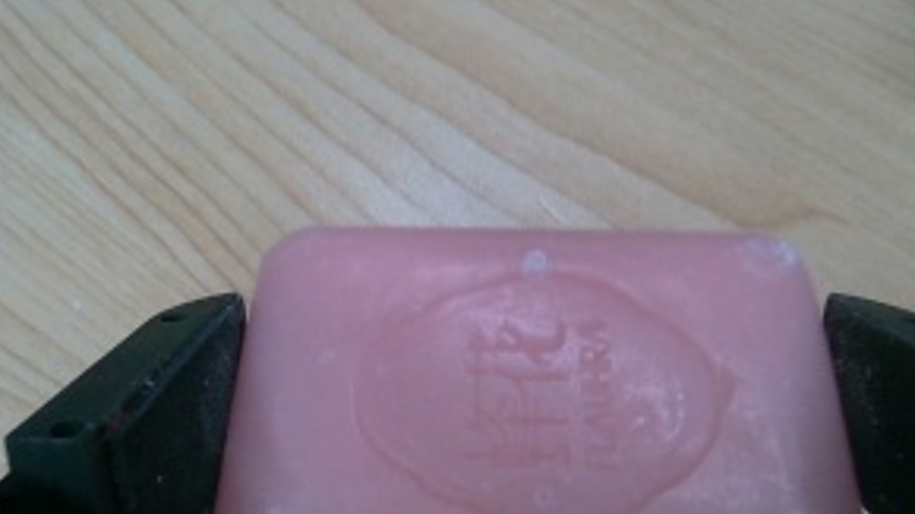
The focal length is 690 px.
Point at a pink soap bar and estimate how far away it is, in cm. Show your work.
Location: (537, 436)
Edge pixels: (233, 434), (845, 443)
Apparent size = √((845 − 233)² + (443 − 434)²) = 612 px
Physical size ≈ 6.9 cm
Distance from the camera = focal length × physical size / apparent size = 690 × 6.9 / 612 = 7.8 cm
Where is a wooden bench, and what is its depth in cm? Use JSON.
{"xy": [42, 134], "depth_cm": 13.5}
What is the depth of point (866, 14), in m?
0.149
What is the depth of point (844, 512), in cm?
7.3
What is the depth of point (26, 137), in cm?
13.5
